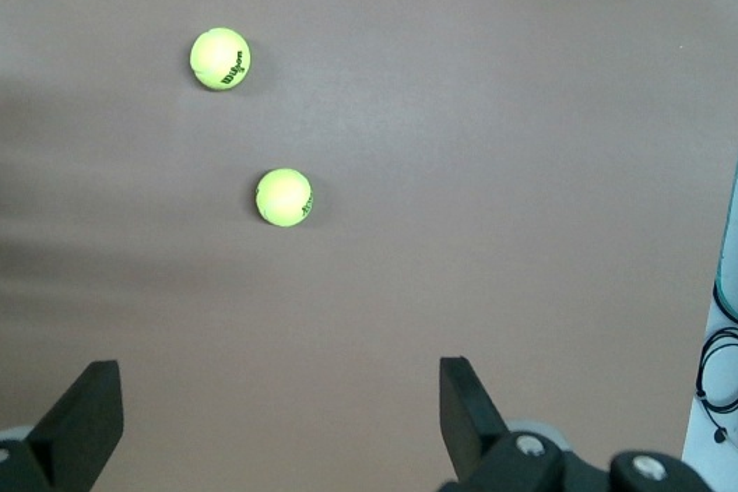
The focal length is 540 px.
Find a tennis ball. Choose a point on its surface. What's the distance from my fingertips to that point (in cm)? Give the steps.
Where the fingertips would meet: pixel (280, 368), depth ≈ 16.4 cm
Tennis ball: pixel (221, 53), depth ≈ 59.5 cm
Forward = object depth − fingertip depth = 59.5 − 16.4 = 43.1 cm
Right of the fingertips ≈ -9.3 cm
Down from the fingertips ≈ -18.9 cm
Total distance = √(forward² + right² + down²) = √(43.1² + (-9.3)² + (-18.9)²) = 48.0 cm
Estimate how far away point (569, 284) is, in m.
0.733
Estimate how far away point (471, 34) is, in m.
0.693
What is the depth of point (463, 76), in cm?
69.6
